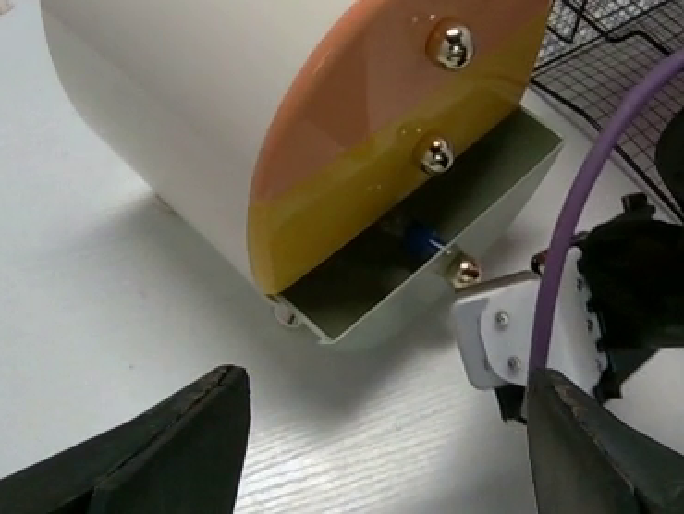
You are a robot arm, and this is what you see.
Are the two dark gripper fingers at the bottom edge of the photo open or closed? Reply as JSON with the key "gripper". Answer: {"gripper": "open"}
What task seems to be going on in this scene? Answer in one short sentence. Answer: A robot seems to be opening or closing a small drawer with something blue inside.
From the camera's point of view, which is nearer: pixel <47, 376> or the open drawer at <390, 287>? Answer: the open drawer at <390, 287>
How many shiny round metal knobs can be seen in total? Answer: Three knobs
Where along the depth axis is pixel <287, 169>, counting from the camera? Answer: approximately 12.6 inches
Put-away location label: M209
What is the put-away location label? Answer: M209
